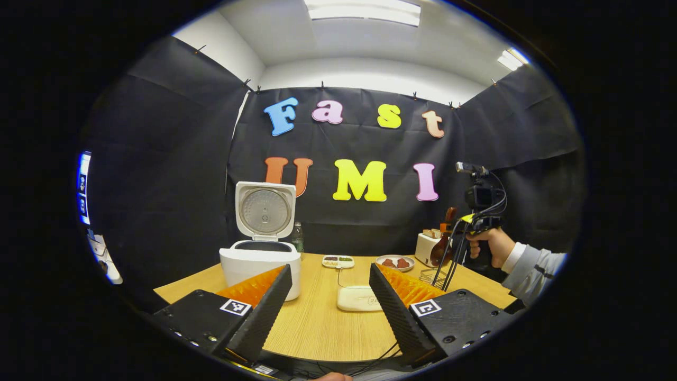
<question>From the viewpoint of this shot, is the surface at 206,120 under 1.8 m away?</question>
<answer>Yep.</answer>
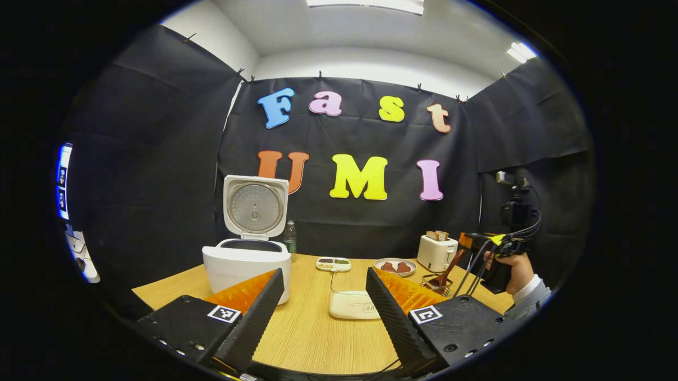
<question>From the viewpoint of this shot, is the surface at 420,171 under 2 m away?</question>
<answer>Yep.</answer>
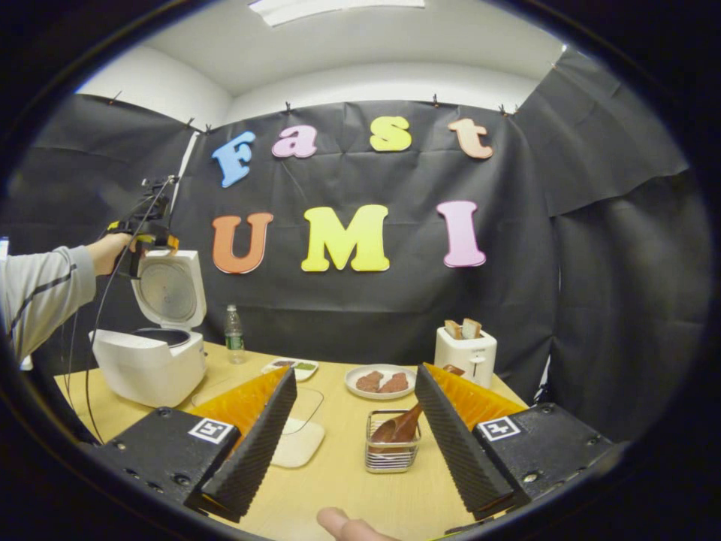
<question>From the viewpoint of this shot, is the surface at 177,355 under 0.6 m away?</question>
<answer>Yep.</answer>
